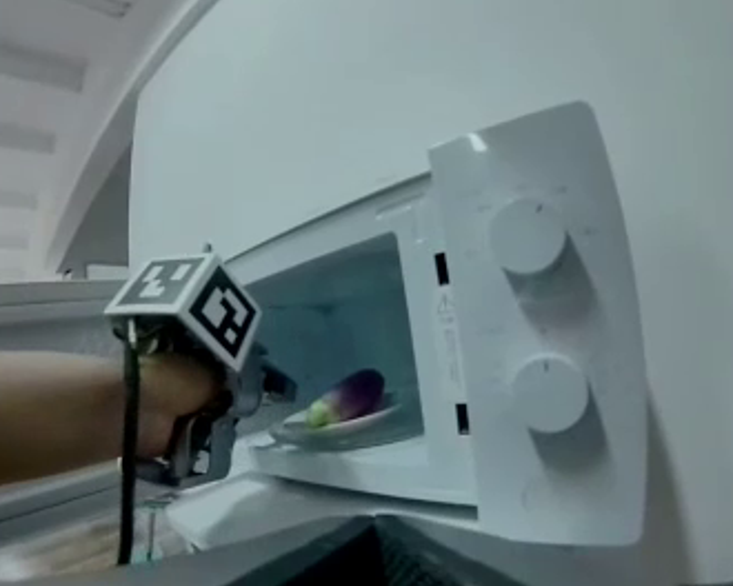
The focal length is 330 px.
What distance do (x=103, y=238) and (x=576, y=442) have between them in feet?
16.717

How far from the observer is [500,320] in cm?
17.1

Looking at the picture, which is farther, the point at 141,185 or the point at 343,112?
the point at 141,185

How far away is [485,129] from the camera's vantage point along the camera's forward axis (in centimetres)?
17.4

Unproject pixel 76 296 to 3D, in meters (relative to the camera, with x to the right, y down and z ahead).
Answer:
(-0.300, -0.006, 0.289)

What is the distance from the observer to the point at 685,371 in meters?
0.351

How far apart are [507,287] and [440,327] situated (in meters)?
0.060

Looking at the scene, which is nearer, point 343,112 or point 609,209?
point 609,209

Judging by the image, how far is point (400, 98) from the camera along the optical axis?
0.658m

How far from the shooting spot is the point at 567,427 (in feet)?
0.447

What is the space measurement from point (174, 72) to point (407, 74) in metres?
1.326

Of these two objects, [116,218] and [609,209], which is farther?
[116,218]

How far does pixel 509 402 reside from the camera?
0.539 ft

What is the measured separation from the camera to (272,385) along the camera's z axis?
291mm

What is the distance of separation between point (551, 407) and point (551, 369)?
0.019 meters

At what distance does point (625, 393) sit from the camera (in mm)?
128

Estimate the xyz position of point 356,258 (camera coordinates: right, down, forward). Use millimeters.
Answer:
(-9, -30, 288)

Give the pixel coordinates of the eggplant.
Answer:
(358,393)
